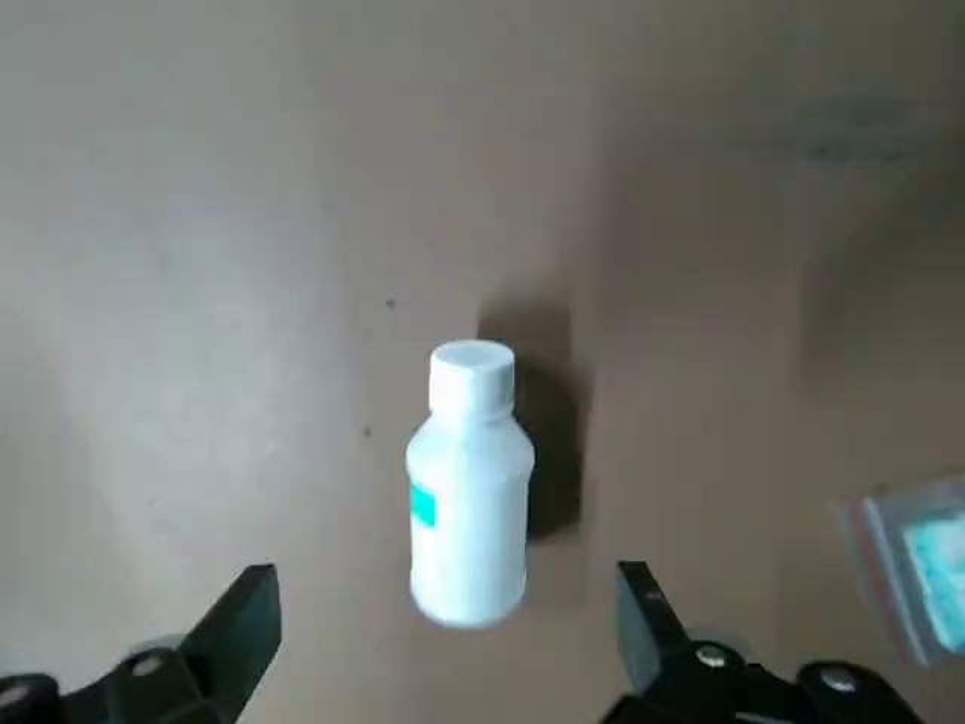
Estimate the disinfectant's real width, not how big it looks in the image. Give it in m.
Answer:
0.041
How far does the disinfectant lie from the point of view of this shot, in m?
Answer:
0.200
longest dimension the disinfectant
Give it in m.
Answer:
0.105
